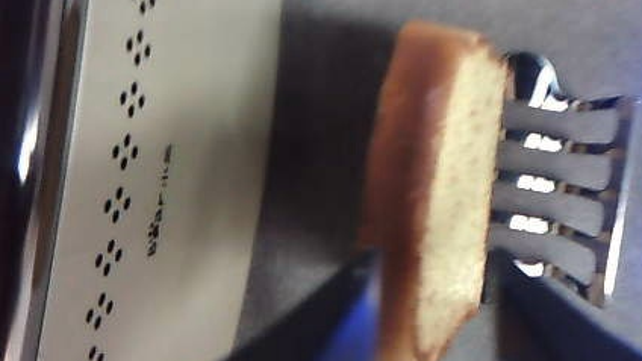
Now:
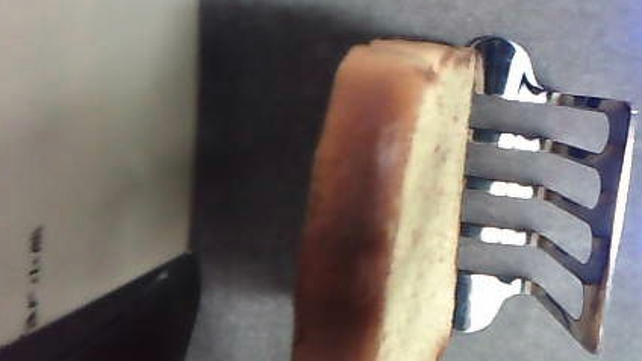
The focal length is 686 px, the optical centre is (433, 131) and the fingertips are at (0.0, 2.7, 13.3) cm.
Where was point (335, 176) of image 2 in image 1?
[395, 103]
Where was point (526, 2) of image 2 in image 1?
[551, 24]
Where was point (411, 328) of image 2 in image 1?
[449, 265]
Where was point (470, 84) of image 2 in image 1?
[502, 85]
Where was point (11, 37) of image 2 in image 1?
[162, 42]
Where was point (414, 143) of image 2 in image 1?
[455, 91]
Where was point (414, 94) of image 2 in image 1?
[456, 56]
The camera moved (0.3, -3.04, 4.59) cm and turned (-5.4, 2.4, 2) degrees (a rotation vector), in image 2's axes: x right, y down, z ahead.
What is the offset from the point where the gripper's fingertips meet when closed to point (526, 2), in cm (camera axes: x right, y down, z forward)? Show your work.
Match in image 1: (551, 24)
Lens distortion: small
Corrected for the turn = (551, 24) rotated by (5.4, -2.4, -2) degrees = (519, -46)
Parallax in y = -46 - 2 = -48 px
Pixels from centre = -46 - 131 = -177 px
Depth = (focal length * move down - pixels from centre * move ahead) / parallax = (686 * (-3.04) - (-177) * 4.59) / (-48) = (-2085.44 - (-812.43)) / (-48) = -1273.01 / (-48) = 26.5 cm
Right of the camera = (x - centre x) * depth / focal length = (526 - 433) * 26.5 / 686 = 3.6 cm
Down from the camera = (y - centre y) * depth / focal length = (2 - 131) * 26.5 / 686 = -5.0 cm
Offset = (right, down, depth) - fingertips = (3.6, -5.0, 26.5) - (0.0, 2.7, 13.3) = (3.6, -7.7, 13.2) cm
Between the fingers? no
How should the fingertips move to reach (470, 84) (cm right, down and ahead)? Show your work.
Match in image 1: (502, 85)
Lens distortion: small
Corrected for the turn = (502, 85) rotated by (5.4, -2.4, -2) degrees = (471, 18)
Parallax in y = 18 - 84 = -66 px
Pixels from centre = 18 - 131 = -113 px
Depth = (focal length * move down - pixels from centre * move ahead) / parallax = (686 * (-3.04) - (-113) * 4.59) / (-66) = (-2085.44 - (-518.67)) / (-66) = -1566.77 / (-66) = 23.7 cm
Right of the camera = (x - centre x) * depth / focal length = (470 - 433) * 23.7 / 686 = 1.3 cm
Down from the camera = (y - centre y) * depth / focal length = (84 - 131) * 23.7 / 686 = -1.6 cm
Offset = (right, down, depth) - fingertips = (1.3, -1.6, 23.7) - (0.0, 2.7, 13.3) = (1.3, -4.3, 10.4) cm
Between the fingers? no
